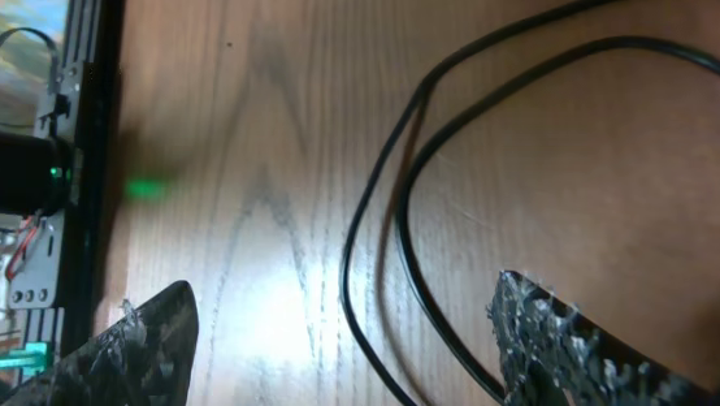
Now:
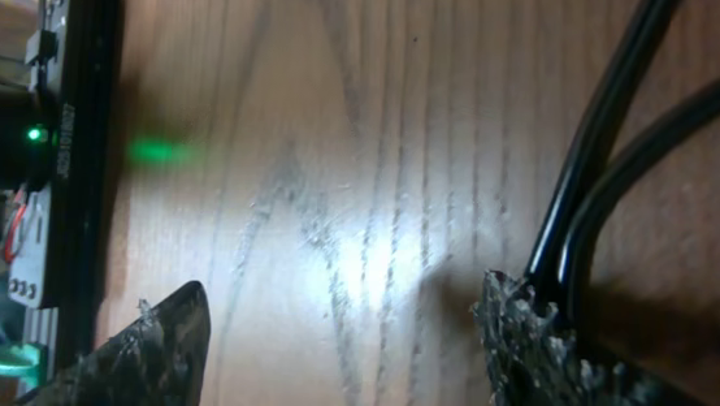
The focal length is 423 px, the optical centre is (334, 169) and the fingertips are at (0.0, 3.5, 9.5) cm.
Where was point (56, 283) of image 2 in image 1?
[64, 286]
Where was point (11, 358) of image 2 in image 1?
[14, 356]
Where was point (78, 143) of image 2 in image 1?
[85, 179]
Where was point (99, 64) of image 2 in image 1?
[99, 121]
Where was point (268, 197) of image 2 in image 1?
[248, 217]
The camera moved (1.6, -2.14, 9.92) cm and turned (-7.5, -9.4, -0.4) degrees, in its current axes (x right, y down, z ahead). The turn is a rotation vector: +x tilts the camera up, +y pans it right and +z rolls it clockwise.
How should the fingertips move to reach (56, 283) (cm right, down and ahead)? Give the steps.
Same point in image 1: (64, 286)
Lens distortion: small
Corrected for the turn = (64, 286) rotated by (7.5, 9.4, 0.4) degrees = (158, 220)
Parallax in x = 158 − 56 = 102 px
Pixels from centre = 158 − 334 = -176 px
Depth = (focal length × move right − pixels from centre × move ahead) / parallax = (423 × 1.6 − (-176) × 9.92) / 102 = (676.8 − (-1745.92)) / 102 = 2422.72 / 102 = 23.8 cm
Right of the camera ≈ -15.8 cm
Down from the camera ≈ 6.4 cm
Offset = (right, down, depth) − fingertips = (-15.8, 6.4, 23.8) − (0.0, 3.5, 9.5) = (-15.8, 2.9, 14.3) cm
Between the fingers? no
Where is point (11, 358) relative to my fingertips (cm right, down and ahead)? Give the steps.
Same point in image 1: (14, 356)
Lens distortion: small
Corrected for the turn = (14, 356) rotated by (7.5, 9.4, 0.4) degrees = (122, 277)
Parallax in x = 122 − 11 = 111 px
Pixels from centre = 122 − 334 = -212 px
Depth = (focal length × move right − pixels from centre × move ahead) / parallax = (423 × 1.6 − (-212) × 9.92) / 111 = (676.8 − (-2103.04)) / 111 = 2779.84 / 111 = 25.0 cm
Right of the camera ≈ -19.3 cm
Down from the camera ≈ 11.3 cm
Offset = (right, down, depth) − fingertips = (-19.3, 11.3, 25.0) − (0.0, 3.5, 9.5) = (-19.3, 7.8, 15.5) cm
Between the fingers? no
